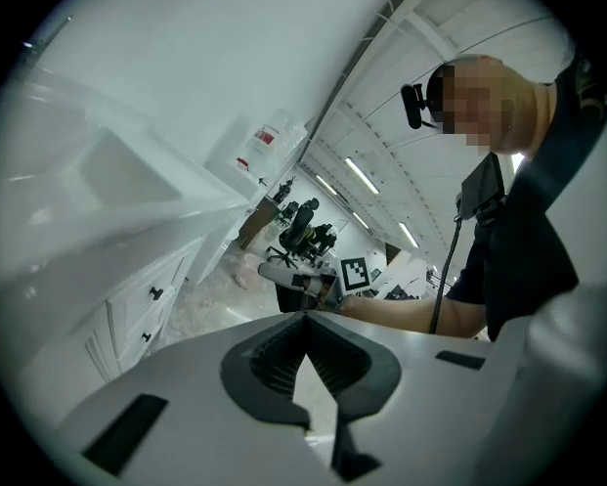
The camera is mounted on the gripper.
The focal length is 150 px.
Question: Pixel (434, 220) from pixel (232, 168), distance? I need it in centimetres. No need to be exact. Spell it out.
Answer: Four hundred twenty-nine centimetres

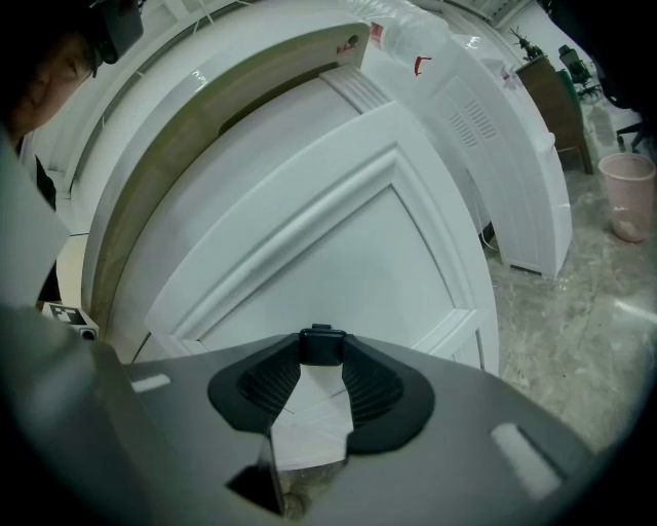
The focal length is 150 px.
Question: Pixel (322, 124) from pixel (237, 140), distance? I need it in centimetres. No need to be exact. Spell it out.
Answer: Nine centimetres

